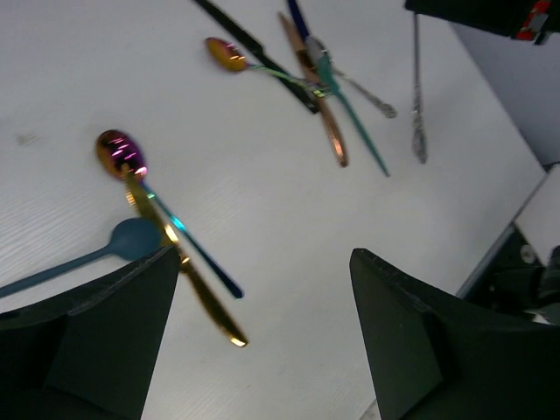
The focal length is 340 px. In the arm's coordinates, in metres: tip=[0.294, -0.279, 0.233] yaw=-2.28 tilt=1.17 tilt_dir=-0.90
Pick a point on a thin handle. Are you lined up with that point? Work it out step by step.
Thin handle: at (230, 284)
Going straight down, the gripper lands at: (188, 280)
Gap right in the picture ≈ 0.044 m
Gap up in the picture ≈ -0.003 m
Picture right, in the arm's axes = (cos(yaw), sin(yaw)) = (cos(-2.28), sin(-2.28)) = (-0.651, -0.759)
Picture up, in the arm's axes = (-sin(yaw), cos(yaw)) = (0.759, -0.651)
Move = gap right · picture right + gap up · picture up = 0.044 · (-0.651, -0.759) + (-0.003) · (0.759, -0.651) = (-0.031, -0.031) m
Target = tip + move = (0.294, -0.279) + (-0.031, -0.031) = (0.263, -0.310) m
Length of the move = √((-0.031)² + (-0.031)²) = 0.044 m
Lined up (within 0.02 m)? 0.044 ≥ 0.02, so no
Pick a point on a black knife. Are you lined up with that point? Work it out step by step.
Black knife: at (236, 31)
Going straight down, the gripper lands at: (188, 280)
Gap right in the picture ≈ 0.035 m
Gap up in the picture ≈ 0.291 m
Picture right, in the arm's axes = (cos(yaw), sin(yaw)) = (cos(-2.28), sin(-2.28)) = (-0.651, -0.759)
Picture up, in the arm's axes = (-sin(yaw), cos(yaw)) = (0.759, -0.651)
Move = gap right · picture right + gap up · picture up = 0.035 · (-0.651, -0.759) + 0.291 · (0.759, -0.651) = (0.198, -0.216) m
Target = tip + move = (0.294, -0.279) + (0.198, -0.216) = (0.492, -0.495) m
Length of the move = √(0.198² + (-0.216)²) = 0.293 m
Lined up (within 0.02 m)? 0.293 ≥ 0.02, so no
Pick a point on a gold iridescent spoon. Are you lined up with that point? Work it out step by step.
Gold iridescent spoon: at (226, 54)
Going straight down, the gripper lands at: (188, 280)
Gap right in the picture ≈ 0.022 m
Gap up in the picture ≈ 0.245 m
Picture right, in the arm's axes = (cos(yaw), sin(yaw)) = (cos(-2.28), sin(-2.28)) = (-0.651, -0.759)
Picture up, in the arm's axes = (-sin(yaw), cos(yaw)) = (0.759, -0.651)
Move = gap right · picture right + gap up · picture up = 0.022 · (-0.651, -0.759) + 0.245 · (0.759, -0.651) = (0.172, -0.176) m
Target = tip + move = (0.294, -0.279) + (0.172, -0.176) = (0.466, -0.455) m
Length of the move = √(0.172² + (-0.176)²) = 0.246 m
Lined up (within 0.02 m)? 0.246 ≥ 0.02, so no
